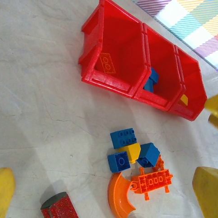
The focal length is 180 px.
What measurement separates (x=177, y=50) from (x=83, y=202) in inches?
16.92

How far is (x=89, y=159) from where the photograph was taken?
0.311 meters

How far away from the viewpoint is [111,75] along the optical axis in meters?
0.410

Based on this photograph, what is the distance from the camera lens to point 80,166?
297mm

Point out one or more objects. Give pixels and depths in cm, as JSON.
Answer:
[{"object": "orange flat lego", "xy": [108, 62], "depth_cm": 39.0}, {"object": "orange arch", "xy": [120, 200], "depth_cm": 30.7}, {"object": "containers", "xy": [118, 41], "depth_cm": 44.9}]

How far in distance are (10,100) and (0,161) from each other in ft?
0.290

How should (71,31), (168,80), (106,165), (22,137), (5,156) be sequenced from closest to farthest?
(5,156), (22,137), (106,165), (71,31), (168,80)

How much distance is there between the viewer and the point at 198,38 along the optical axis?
2.473 ft

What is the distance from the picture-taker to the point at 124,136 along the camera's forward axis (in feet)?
1.154

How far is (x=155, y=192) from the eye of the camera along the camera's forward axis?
1.246 feet

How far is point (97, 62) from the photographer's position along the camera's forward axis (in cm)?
37.2

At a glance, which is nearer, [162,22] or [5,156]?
[5,156]

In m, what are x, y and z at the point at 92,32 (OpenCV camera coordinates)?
(-0.034, -0.155, 0.362)

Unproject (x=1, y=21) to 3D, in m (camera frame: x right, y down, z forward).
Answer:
(-0.181, -0.147, 0.290)

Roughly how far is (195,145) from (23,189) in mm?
480

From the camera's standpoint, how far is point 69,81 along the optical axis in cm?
33.6

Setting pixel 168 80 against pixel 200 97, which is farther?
pixel 200 97

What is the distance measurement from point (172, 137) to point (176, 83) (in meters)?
0.145
